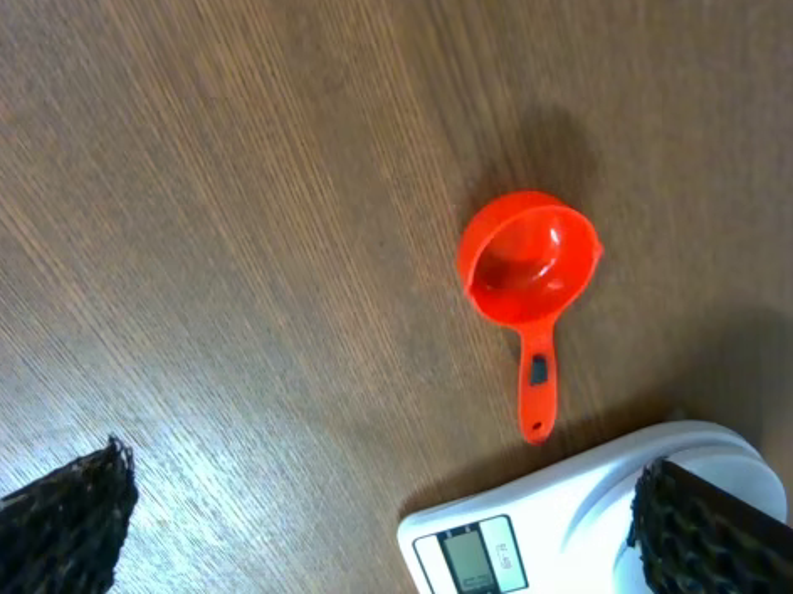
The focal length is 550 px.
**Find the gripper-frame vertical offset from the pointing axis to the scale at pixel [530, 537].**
down: 185 mm

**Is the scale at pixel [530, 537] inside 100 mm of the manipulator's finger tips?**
no

